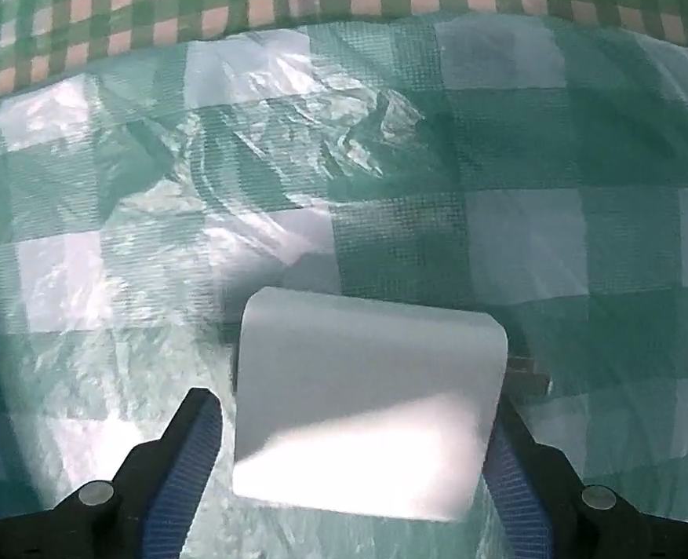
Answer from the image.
### Which sits in front relative to the camera, the white flat block at (364,407) or pixel (627,23)?
the white flat block at (364,407)

### In this image, which is closer: pixel (601,99) or pixel (64,448)?
pixel (601,99)

### what is distance of pixel (552,154) to the camera
~118 millimetres

